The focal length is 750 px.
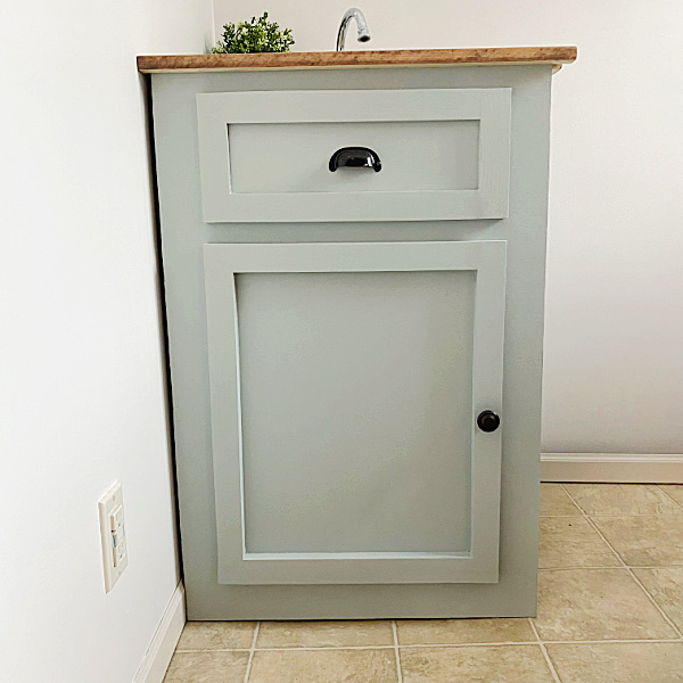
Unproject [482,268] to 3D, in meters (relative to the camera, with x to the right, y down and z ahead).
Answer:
(0.23, -0.12, 1.23)

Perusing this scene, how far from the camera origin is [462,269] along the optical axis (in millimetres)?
1227

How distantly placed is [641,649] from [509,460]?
386mm

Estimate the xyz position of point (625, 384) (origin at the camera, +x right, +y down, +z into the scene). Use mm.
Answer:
(750, 113, 1990)

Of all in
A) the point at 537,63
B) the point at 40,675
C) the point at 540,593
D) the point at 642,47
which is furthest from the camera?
the point at 642,47

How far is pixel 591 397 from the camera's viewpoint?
6.57ft

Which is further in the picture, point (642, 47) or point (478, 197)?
point (642, 47)

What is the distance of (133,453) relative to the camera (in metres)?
1.11

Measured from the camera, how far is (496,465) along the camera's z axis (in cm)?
129

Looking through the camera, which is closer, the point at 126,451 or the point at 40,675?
the point at 40,675

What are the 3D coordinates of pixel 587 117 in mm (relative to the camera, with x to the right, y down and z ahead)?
(603, -547, 1845)

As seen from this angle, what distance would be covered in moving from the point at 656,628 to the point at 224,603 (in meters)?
0.77

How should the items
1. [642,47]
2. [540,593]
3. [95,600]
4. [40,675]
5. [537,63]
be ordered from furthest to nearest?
[642,47]
[540,593]
[537,63]
[95,600]
[40,675]

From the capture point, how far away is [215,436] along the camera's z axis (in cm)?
129

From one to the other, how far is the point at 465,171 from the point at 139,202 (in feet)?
1.69

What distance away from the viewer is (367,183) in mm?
1214

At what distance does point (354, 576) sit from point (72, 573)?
600mm

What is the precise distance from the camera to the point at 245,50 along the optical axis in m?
1.57

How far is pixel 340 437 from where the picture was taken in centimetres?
130

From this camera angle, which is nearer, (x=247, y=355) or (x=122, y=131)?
(x=122, y=131)

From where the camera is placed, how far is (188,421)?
1299mm

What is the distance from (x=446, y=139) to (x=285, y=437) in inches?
22.2

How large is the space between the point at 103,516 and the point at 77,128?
481 millimetres
